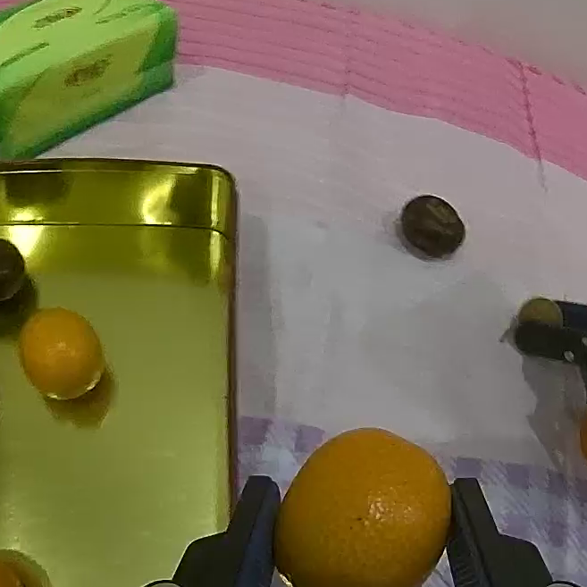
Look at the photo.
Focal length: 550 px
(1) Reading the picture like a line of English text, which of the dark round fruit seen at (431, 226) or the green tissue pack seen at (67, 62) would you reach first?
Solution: the green tissue pack
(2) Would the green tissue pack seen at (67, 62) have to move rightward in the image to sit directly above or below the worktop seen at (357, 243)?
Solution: yes
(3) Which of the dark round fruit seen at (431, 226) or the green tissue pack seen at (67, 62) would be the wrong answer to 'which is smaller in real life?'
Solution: the green tissue pack
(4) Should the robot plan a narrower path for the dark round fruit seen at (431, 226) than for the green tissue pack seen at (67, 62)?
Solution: yes
